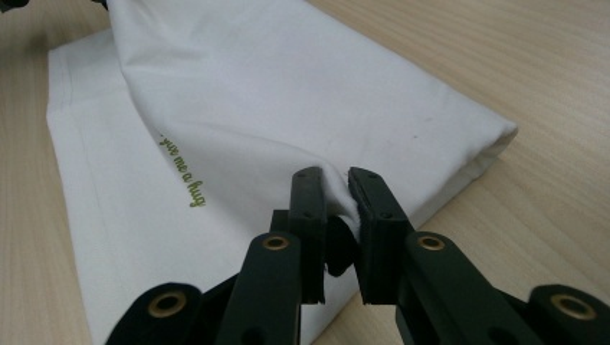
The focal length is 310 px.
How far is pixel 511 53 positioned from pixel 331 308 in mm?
197

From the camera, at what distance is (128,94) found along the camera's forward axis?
0.798ft

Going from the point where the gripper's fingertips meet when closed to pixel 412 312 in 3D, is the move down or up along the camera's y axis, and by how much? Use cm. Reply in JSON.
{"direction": "down", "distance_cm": 2.5}

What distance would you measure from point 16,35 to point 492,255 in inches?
19.67

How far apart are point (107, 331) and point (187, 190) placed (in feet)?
0.251

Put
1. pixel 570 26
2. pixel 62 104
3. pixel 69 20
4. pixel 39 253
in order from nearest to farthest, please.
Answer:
pixel 39 253 < pixel 570 26 < pixel 62 104 < pixel 69 20

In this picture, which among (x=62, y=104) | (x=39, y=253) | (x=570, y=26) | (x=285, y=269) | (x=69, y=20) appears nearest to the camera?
(x=285, y=269)

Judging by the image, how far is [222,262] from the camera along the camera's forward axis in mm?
147

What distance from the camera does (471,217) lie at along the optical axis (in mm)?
144

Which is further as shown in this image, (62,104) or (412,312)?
(62,104)

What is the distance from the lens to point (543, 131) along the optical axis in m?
0.163

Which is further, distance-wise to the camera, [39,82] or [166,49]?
[39,82]

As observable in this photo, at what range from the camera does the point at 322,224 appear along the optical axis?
75 mm

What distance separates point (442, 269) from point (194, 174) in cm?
15.1

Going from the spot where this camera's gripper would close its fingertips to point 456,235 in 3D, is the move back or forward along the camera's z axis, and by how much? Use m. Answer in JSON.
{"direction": "forward", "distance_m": 0.029}

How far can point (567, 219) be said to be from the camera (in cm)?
13.6

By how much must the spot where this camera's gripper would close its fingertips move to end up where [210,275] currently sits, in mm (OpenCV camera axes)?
(-52, 41, 32)

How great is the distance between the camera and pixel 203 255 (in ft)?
0.504

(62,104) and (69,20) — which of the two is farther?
(69,20)

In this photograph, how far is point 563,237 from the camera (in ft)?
0.435

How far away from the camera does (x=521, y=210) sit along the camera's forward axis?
0.466 ft

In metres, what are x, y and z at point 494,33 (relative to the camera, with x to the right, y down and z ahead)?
(0.130, -0.095, 0.213)

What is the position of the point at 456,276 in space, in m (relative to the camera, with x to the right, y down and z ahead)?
(0.029, 0.020, 0.059)

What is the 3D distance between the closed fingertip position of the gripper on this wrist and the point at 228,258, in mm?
66

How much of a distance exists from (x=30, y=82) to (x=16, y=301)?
0.219 m

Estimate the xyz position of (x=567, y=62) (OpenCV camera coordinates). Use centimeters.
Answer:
(15.9, -6.6, 18.7)
